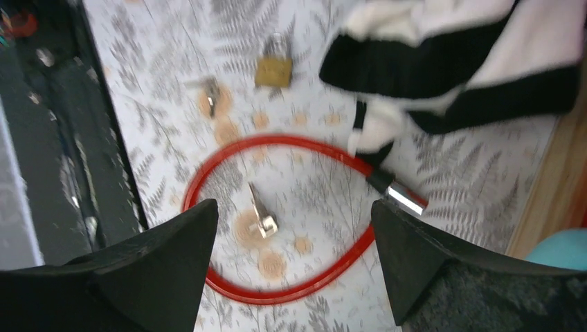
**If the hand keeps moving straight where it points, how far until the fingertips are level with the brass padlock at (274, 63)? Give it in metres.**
About 0.205 m, forward only.

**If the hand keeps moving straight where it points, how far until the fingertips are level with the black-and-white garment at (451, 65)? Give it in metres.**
About 0.131 m, forward only.

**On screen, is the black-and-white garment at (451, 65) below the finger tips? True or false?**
False.

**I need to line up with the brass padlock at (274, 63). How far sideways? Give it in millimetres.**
22 mm to the left to line up with the brass padlock at (274, 63).

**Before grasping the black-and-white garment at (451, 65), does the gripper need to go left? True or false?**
false

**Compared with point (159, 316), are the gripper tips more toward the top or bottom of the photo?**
The gripper tips are closer to the top edge than point (159, 316).

